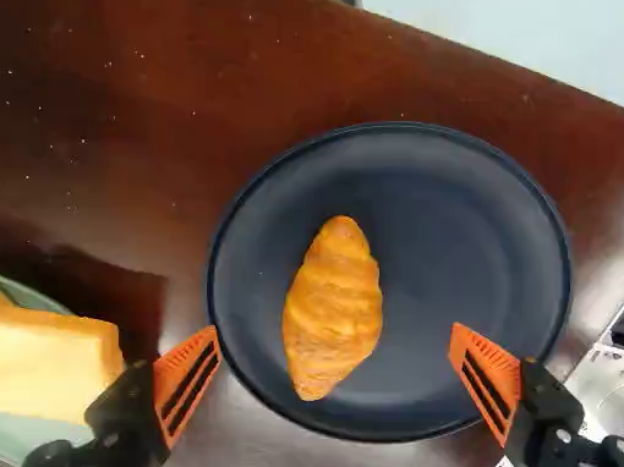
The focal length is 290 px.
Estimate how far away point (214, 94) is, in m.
0.175
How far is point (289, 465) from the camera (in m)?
0.309
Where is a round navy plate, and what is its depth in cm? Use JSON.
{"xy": [471, 240], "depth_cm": 19.4}
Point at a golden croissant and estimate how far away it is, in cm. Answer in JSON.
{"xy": [335, 306], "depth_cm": 17.6}
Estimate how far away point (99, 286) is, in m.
0.233
